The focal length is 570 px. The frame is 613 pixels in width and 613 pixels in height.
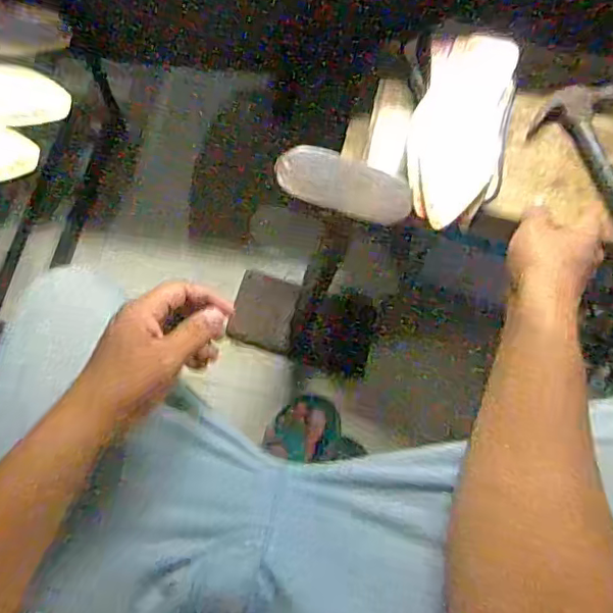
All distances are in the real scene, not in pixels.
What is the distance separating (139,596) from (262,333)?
566mm

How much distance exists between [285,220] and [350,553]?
1.966ft

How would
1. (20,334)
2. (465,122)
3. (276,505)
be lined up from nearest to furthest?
(276,505) → (465,122) → (20,334)

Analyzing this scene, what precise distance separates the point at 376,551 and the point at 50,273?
29.19 inches

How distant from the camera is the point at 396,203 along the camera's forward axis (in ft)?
1.501

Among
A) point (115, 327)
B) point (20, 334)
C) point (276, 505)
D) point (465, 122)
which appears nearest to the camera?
point (115, 327)

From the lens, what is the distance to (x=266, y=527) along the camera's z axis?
47.9cm

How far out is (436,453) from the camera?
1.624 ft

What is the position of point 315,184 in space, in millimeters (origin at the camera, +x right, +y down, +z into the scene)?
(6, -104, 464)

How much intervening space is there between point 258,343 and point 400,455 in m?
0.513

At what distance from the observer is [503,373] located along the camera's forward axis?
0.480m

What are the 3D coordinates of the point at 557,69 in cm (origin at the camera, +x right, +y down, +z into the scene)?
(29.5, -28.5, 67.1)

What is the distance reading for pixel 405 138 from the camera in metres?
0.660

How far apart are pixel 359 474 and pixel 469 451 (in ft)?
0.284

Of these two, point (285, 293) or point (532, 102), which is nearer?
point (532, 102)

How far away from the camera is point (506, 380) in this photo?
1.562 feet

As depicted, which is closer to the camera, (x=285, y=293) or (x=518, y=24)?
(x=518, y=24)

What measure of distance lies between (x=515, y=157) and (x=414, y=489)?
0.427m

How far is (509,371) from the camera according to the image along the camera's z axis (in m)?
0.476

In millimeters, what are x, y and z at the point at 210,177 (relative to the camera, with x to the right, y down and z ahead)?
(-173, -234, 986)

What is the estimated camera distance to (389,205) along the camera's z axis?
1.502 ft

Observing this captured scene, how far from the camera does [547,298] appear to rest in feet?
1.542

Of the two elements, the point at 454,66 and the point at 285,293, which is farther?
the point at 285,293
